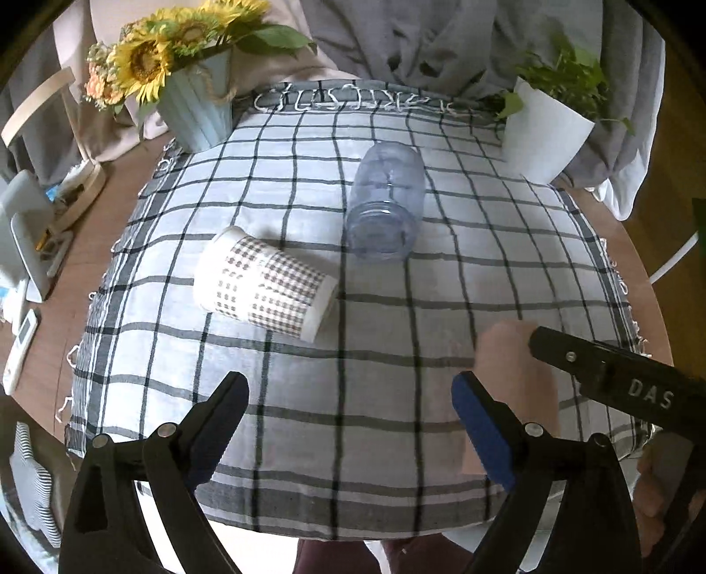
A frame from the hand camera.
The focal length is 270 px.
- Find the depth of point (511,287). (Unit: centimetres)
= 24.2
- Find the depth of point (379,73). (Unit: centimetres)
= 36.6
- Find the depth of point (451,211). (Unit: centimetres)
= 28.7
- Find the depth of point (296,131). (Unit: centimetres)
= 36.3
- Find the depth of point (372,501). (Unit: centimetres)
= 15.6
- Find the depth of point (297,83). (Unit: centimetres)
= 37.5
